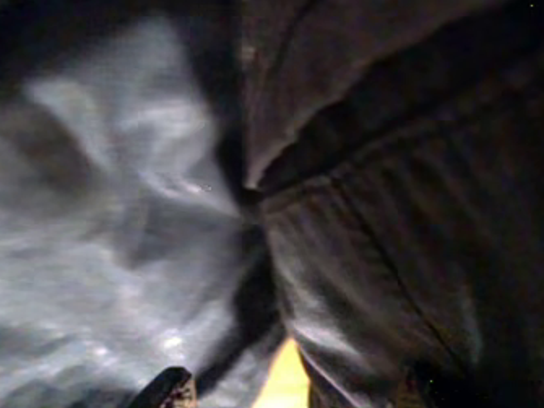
Along the camera's viewing axis, the point at column 166, row 70 is 0.119 meters out.
The garment at column 426, row 205 sits 0.081 meters from the camera.
Relative to the camera, the point at column 125, row 299 is deeper than the point at column 436, row 173 by 0.067 meters.
The distance between the lens and the point at column 369, row 73 is 0.081 meters.
A string stretched from the point at column 369, row 73 to the garment at column 426, row 205 would measure 0.022 meters.
